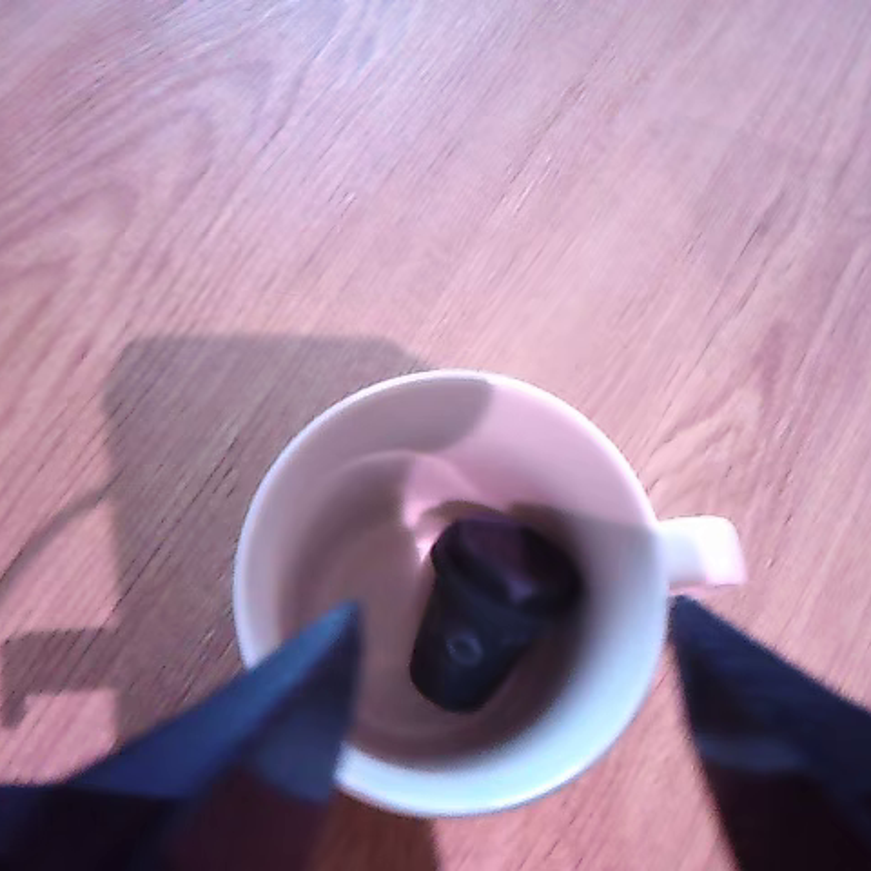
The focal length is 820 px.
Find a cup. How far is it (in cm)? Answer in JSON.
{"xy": [423, 452], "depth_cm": 19.2}
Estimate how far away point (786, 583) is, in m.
0.25
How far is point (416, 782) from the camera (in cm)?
14.7
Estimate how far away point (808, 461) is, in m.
0.26
